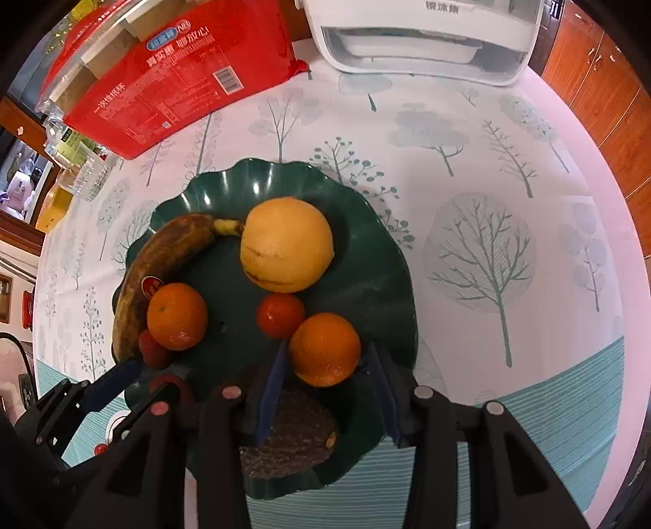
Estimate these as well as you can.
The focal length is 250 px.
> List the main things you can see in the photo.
A dark green plate of fruit, a red package, a white appliance, a clear glass and a tablecloth with a tree pattern, with black gripper jaws in front.
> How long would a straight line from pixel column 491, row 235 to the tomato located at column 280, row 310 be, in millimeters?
153
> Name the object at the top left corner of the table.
a red package with white lettering
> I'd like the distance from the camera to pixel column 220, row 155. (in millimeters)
211
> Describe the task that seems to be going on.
The gripper seems to be reaching toward the plate, perhaps to pick up or place a piece of fruit.
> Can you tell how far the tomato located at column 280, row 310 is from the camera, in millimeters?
132
